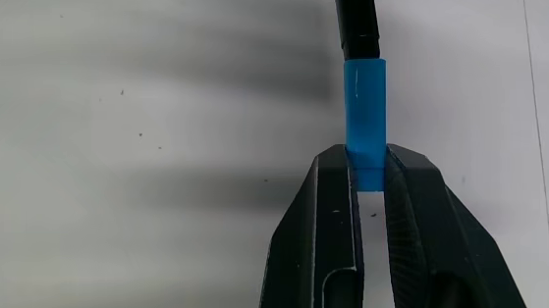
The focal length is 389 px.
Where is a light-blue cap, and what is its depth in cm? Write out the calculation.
Pixel: (365, 116)
Opposite edges: (365, 59), (365, 191)
Span in pixels = 191 - 59 = 132 px
Actual span ~ 3.2 cm
Distance from the camera = focal length * actual span / span in pixels = 389 * 3.2 / 132 = 9.4 cm
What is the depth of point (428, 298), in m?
0.060
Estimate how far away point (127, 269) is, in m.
0.118
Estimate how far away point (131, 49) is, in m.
0.134
